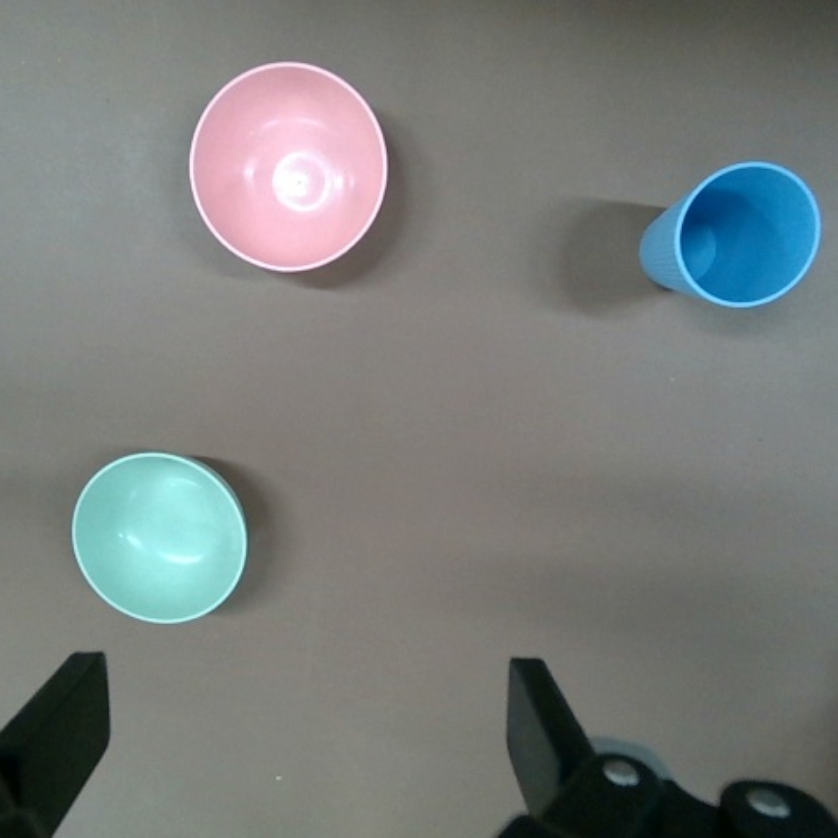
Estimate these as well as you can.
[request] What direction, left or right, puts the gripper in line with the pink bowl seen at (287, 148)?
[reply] Left.
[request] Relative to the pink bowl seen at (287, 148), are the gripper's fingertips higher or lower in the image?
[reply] Lower.
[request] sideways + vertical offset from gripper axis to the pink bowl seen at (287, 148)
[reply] Left: 38mm, up: 221mm.
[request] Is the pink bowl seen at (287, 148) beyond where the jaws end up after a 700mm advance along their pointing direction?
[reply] No.
